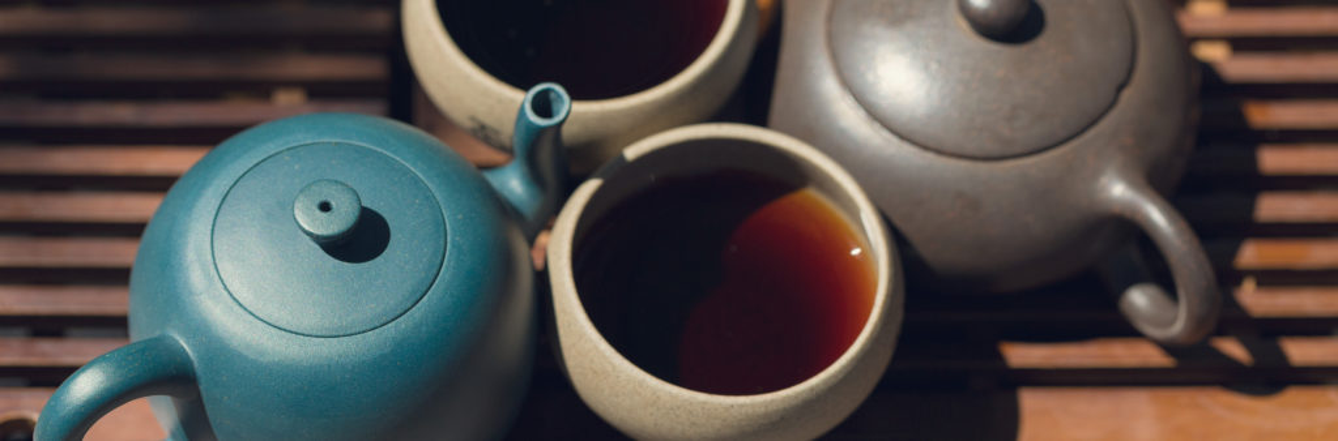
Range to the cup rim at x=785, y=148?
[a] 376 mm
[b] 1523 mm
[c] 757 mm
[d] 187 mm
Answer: a
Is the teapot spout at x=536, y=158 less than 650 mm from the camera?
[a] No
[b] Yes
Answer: b
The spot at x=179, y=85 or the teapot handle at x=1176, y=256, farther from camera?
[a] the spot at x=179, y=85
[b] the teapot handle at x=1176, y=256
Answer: a
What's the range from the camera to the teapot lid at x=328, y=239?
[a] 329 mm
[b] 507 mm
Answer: a
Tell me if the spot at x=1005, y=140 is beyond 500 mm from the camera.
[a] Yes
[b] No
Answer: b
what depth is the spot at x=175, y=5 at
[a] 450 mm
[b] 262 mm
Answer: a
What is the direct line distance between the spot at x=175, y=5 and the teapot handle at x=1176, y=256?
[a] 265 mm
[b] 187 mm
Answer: a
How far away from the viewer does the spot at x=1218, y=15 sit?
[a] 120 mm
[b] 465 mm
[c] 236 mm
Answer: b
